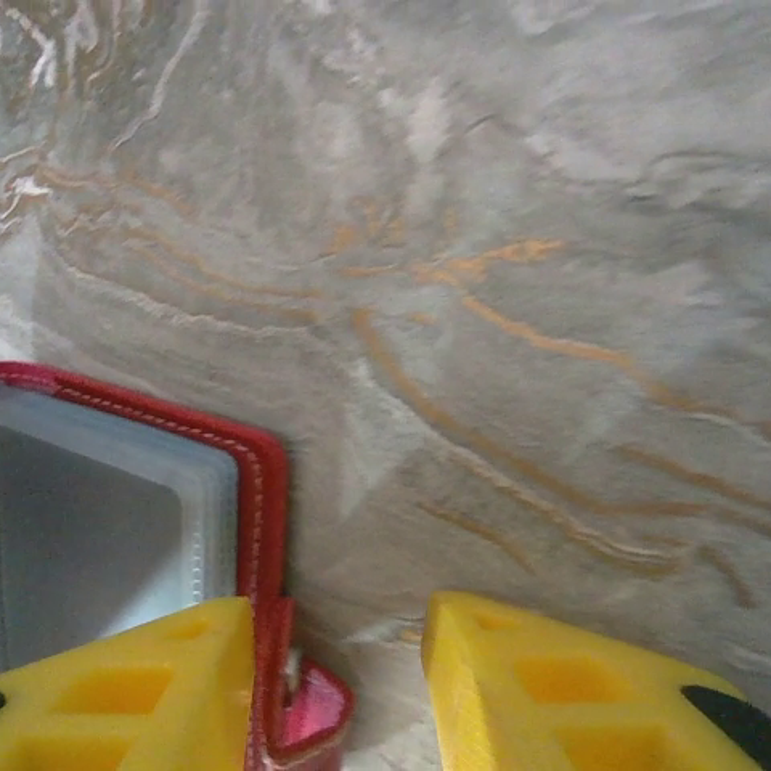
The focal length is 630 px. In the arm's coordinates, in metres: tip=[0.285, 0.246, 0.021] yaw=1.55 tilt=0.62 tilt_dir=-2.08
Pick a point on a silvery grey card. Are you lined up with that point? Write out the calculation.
Silvery grey card: pixel (85, 546)
Where the gripper would land, going straight down: (370, 600)
Error right in the image ≈ -0.053 m
Error up in the image ≈ 0.002 m
Image right, in the arm's axes = (cos(yaw), sin(yaw)) = (cos(1.55), sin(1.55)) = (0.021, 1.000)
Image up, in the arm's axes = (-sin(yaw), cos(yaw)) = (-1.000, 0.021)
Move = error right × image right + error up × image up = -0.053 × (0.021, 1.000) + 0.002 × (-1.000, 0.021) = (-0.003, -0.053) m
Goal = tip + move = (0.285, 0.246) + (-0.003, -0.053) = (0.282, 0.193) m
Length of the move = √((-0.003)² + (-0.053)²) = 0.053 m
Lined up (within 0.02 m)? 0.053 ≥ 0.02, so no
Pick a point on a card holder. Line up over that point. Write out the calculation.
Card holder: pixel (262, 482)
Where the gripper would land, going straight down: (370, 600)
Error right in the image ≈ -0.017 m
Error up in the image ≈ 0.018 m
Image right, in the arm's axes = (cos(yaw), sin(yaw)) = (cos(1.55), sin(1.55)) = (0.021, 1.000)
Image up, in the arm's axes = (-sin(yaw), cos(yaw)) = (-1.000, 0.021)
Move = error right × image right + error up × image up = -0.017 × (0.021, 1.000) + 0.018 × (-1.000, 0.021) = (-0.018, -0.017) m
Goal = tip + move = (0.285, 0.246) + (-0.018, -0.017) = (0.267, 0.229) m
Length of the move = √((-0.018)² + (-0.017)²) = 0.025 m
Already lined up (within 0.02 m)? 0.025 ≥ 0.02, so no
